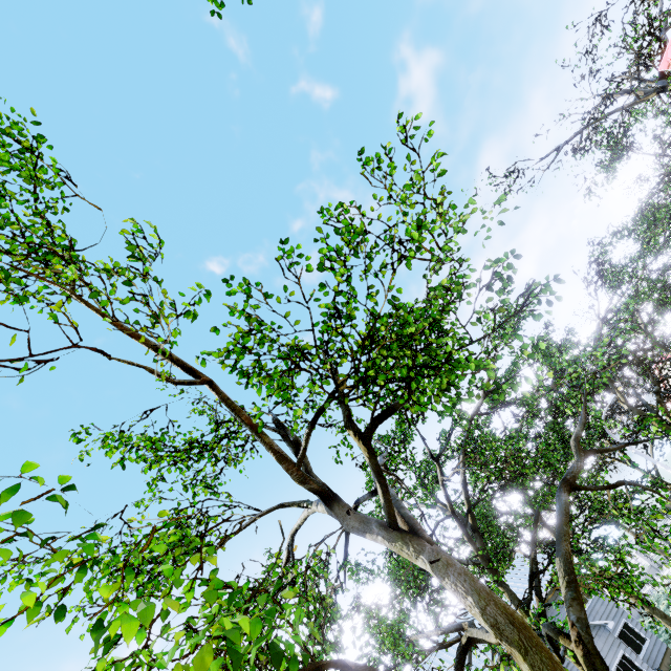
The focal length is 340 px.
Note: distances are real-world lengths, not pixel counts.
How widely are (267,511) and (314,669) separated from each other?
4.18 metres

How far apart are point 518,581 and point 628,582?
63.0 feet

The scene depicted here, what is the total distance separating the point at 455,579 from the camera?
14.8 feet

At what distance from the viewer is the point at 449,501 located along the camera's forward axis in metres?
13.5

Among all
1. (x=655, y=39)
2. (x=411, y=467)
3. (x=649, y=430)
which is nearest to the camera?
(x=649, y=430)

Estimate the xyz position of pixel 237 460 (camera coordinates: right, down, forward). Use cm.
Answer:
(-248, 317, 850)

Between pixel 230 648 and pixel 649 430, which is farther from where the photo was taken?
pixel 649 430

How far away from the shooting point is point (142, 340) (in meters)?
4.76

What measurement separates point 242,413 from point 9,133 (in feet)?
19.4

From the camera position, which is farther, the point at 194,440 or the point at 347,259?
the point at 194,440

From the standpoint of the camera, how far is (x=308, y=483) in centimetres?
645

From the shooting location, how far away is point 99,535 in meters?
1.86

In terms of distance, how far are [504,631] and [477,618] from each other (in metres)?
0.33

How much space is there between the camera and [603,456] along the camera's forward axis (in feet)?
81.4

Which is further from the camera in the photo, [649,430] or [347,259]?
[649,430]

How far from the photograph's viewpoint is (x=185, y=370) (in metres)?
6.43

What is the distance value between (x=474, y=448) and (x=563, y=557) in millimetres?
12799

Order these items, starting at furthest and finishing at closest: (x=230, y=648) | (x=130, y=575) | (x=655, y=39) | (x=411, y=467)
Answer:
(x=655, y=39)
(x=411, y=467)
(x=130, y=575)
(x=230, y=648)

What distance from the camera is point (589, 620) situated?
21.7 meters

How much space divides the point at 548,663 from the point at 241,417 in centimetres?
553

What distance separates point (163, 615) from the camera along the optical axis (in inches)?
110

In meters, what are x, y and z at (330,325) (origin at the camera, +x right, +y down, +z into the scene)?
(-0.08, -0.17, 5.68)

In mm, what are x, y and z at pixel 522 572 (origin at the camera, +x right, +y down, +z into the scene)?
(14416, 18293, 25844)
